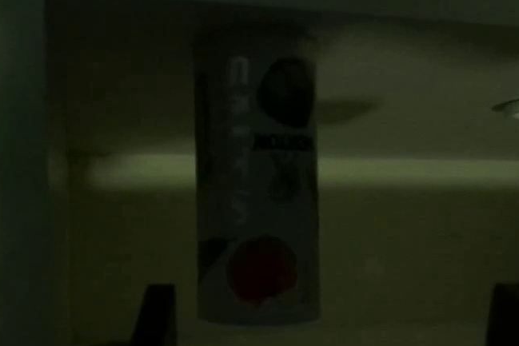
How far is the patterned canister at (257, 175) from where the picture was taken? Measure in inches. About 6.9 in
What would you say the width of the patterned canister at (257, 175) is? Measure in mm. About 38 mm
